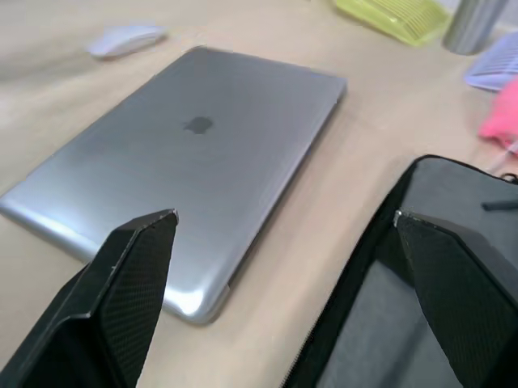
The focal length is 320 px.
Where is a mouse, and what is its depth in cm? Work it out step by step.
Position in the image: (126, 39)
Opposite edges: (88, 51), (161, 27)
Size in the image = √((161 - 88)² + (51 - 27)²) = 77 px
Real size ≈ 11.2 cm
Depth = focal length × real size / size in the image = 320 × 11.2 / 77 = 46.5 cm
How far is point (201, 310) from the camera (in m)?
0.194
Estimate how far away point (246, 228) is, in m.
0.231
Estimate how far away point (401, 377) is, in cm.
16.4
